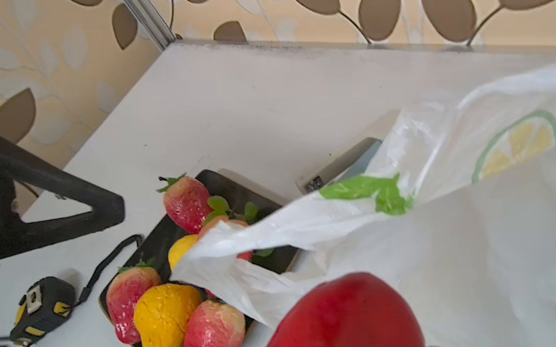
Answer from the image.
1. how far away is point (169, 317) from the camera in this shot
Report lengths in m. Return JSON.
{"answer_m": 0.359}
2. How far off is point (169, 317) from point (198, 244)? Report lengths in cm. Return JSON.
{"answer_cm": 18.9}
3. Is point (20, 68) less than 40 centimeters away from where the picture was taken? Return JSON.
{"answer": false}
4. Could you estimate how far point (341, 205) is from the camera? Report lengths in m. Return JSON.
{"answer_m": 0.177}
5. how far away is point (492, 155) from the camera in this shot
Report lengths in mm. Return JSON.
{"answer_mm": 162}
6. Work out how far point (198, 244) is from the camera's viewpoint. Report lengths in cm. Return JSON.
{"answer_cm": 20.5}
